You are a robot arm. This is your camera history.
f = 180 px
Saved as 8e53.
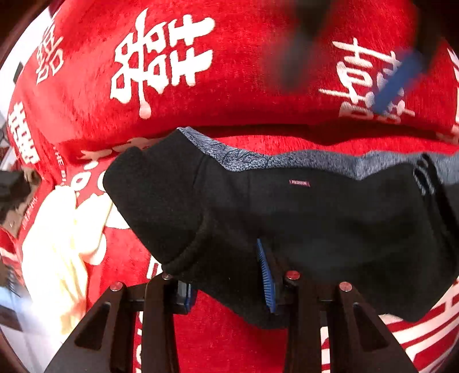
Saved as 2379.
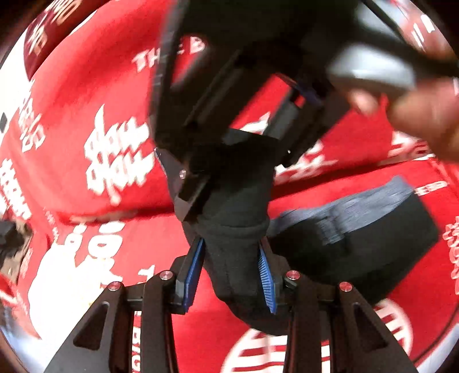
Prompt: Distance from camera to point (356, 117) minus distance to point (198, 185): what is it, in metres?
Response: 0.17 meters

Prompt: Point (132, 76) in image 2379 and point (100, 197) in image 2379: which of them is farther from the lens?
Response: point (100, 197) in image 2379

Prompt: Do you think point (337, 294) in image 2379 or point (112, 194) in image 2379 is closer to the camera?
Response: point (337, 294) in image 2379

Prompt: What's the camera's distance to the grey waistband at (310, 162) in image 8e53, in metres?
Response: 0.21 meters

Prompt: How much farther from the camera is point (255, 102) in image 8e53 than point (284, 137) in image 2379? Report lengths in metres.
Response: 0.13 meters

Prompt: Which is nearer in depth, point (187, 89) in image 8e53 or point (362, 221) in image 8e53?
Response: point (362, 221) in image 8e53

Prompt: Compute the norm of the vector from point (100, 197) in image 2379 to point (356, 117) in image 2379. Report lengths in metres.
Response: 0.59 meters

